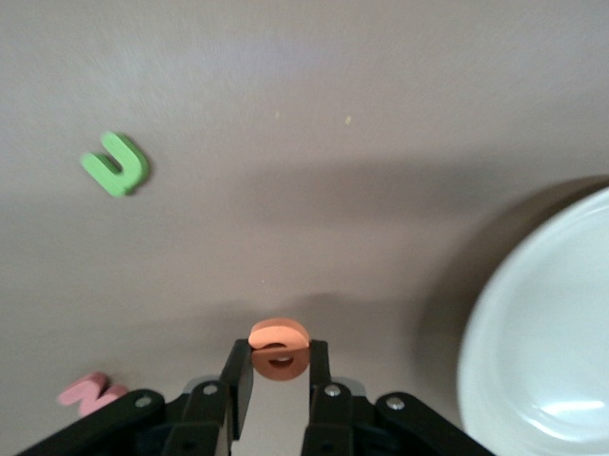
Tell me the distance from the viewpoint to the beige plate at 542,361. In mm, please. Around 202 mm.
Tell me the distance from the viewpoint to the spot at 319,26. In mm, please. Around 165 mm.
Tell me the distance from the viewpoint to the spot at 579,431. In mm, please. Around 215 mm.
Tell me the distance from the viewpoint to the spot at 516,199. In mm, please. Around 185 mm.
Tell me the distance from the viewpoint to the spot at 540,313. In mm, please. Around 194 mm.
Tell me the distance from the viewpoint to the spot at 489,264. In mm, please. Around 193 mm.
